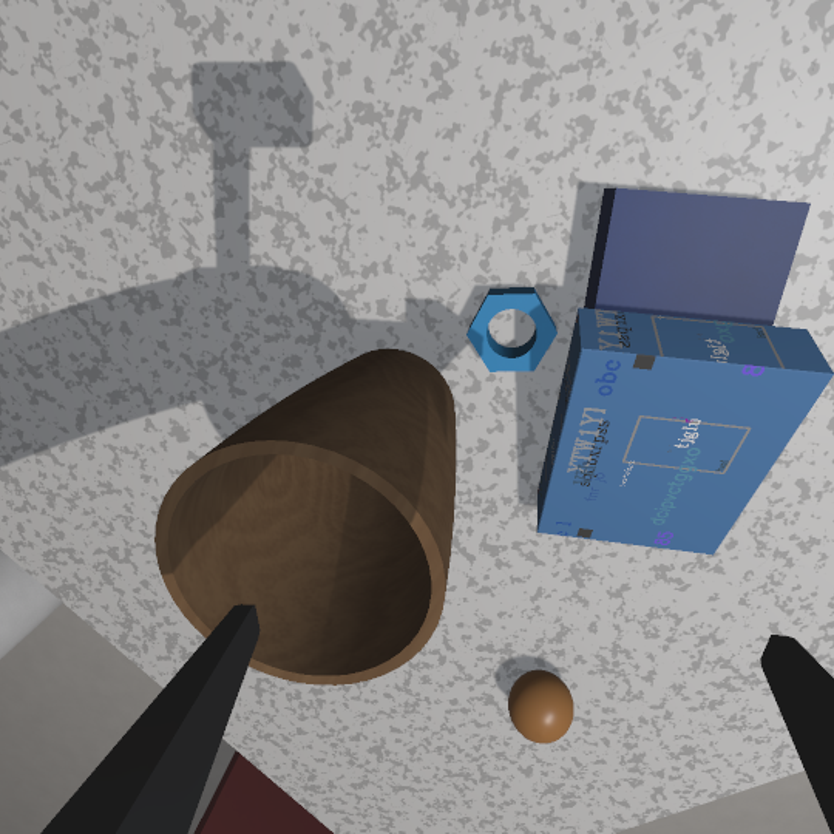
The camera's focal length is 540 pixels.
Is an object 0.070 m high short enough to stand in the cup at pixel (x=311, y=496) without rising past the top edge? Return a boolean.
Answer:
True
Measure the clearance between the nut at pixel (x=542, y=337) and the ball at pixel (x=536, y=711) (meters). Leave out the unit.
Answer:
0.209
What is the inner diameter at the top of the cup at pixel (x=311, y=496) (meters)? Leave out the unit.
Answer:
0.088
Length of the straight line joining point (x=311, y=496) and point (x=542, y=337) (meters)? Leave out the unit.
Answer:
0.138
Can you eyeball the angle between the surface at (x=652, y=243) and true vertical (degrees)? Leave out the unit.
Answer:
90
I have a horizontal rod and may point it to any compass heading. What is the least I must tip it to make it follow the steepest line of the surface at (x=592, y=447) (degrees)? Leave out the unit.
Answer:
21
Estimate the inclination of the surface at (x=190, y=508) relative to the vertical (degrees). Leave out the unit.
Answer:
1
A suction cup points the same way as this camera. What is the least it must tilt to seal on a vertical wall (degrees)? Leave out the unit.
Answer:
65
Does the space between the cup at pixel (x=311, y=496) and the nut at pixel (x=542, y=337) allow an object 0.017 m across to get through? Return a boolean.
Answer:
True
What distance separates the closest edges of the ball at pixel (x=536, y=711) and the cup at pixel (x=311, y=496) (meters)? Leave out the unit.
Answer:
0.158
